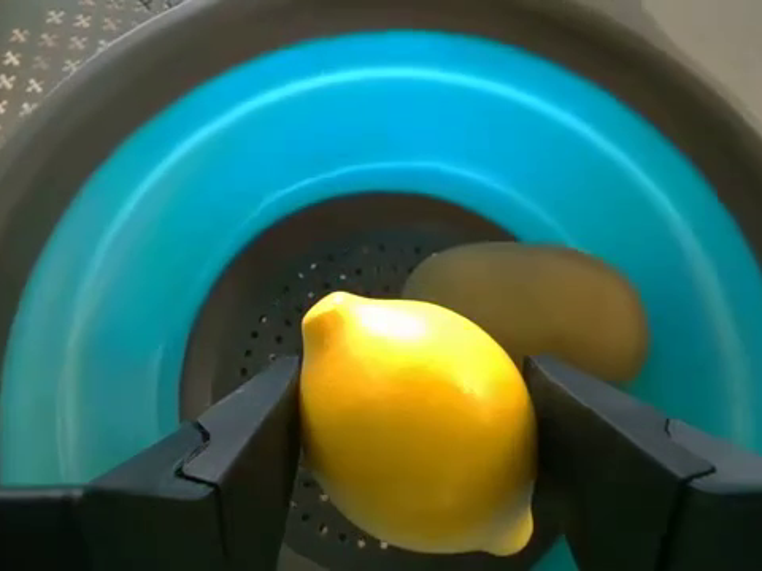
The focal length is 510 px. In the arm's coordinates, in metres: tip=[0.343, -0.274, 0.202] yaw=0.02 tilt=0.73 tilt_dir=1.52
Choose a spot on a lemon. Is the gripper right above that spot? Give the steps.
Lemon: pixel (419, 421)
Where the gripper would land: (422, 373)
Gap right in the image ≈ -0.004 m
Gap up in the image ≈ -0.013 m
Image right, in the arm's axes = (cos(yaw), sin(yaw)) = (cos(0.02), sin(0.02)) = (1.000, 0.020)
Image up, in the arm's axes = (-sin(yaw), cos(yaw)) = (-0.020, 1.000)
Move = gap right × image right + gap up × image up = -0.004 × (1.000, 0.020) + (-0.013) × (-0.020, 1.000) = (-0.004, -0.013) m
Goal = tip + move = (0.343, -0.274) + (-0.004, -0.013) = (0.339, -0.287) m
Length of the move = √((-0.004)² + (-0.013)²) = 0.014 m
Lined up (within 0.02 m)? 0.014 < 0.02, so yes
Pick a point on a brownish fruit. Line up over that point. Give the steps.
Brownish fruit: pixel (551, 302)
Where the gripper would land: (422, 373)
Gap right in the image ≈ 0.036 m
Gap up in the image ≈ 0.022 m
Image right, in the arm's axes = (cos(yaw), sin(yaw)) = (cos(0.02), sin(0.02)) = (1.000, 0.020)
Image up, in the arm's axes = (-sin(yaw), cos(yaw)) = (-0.020, 1.000)
Move = gap right × image right + gap up × image up = 0.036 × (1.000, 0.020) + 0.022 × (-0.020, 1.000) = (0.036, 0.023) m
Goal = tip + move = (0.343, -0.274) + (0.036, 0.023) = (0.379, -0.251) m
Length of the move = √(0.036² + 0.023²) = 0.043 m
Lined up to begin with (within 0.02 m)? 0.043 ≥ 0.02, so no
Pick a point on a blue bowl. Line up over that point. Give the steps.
Blue bowl: pixel (92, 286)
Where the gripper would land: (422, 373)
Gap right in the image ≈ -0.078 m
Gap up in the image ≈ 0.022 m
Image right, in the arm's axes = (cos(yaw), sin(yaw)) = (cos(0.02), sin(0.02)) = (1.000, 0.020)
Image up, in the arm's axes = (-sin(yaw), cos(yaw)) = (-0.020, 1.000)
Move = gap right × image right + gap up × image up = -0.078 × (1.000, 0.020) + 0.022 × (-0.020, 1.000) = (-0.078, 0.020) m
Goal = tip + move = (0.343, -0.274) + (-0.078, 0.020) = (0.265, -0.254) m
Length of the move = √((-0.078)² + 0.020²) = 0.081 m
Lined up to begin with (within 0.02 m)? 0.081 ≥ 0.02, so no
